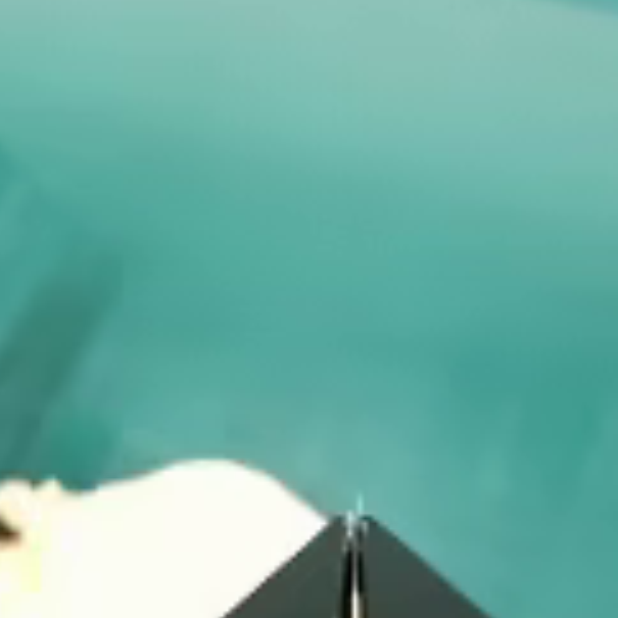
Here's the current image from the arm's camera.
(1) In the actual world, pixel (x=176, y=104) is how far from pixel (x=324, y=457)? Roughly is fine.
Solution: 24 cm
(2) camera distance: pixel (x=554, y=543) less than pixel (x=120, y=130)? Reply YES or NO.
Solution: YES
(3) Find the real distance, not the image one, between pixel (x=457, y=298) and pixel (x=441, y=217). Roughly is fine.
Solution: 5 cm
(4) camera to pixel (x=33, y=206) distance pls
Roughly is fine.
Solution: 70 cm
